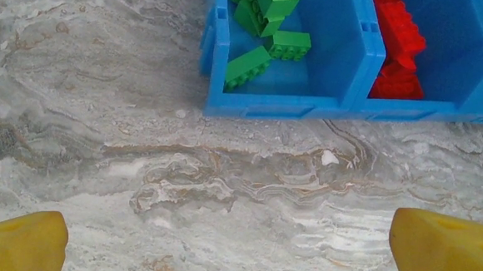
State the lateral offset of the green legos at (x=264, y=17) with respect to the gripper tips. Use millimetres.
41 millimeters right.

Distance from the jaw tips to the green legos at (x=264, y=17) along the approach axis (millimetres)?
~293 millimeters.

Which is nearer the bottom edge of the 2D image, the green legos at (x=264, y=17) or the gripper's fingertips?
The gripper's fingertips.

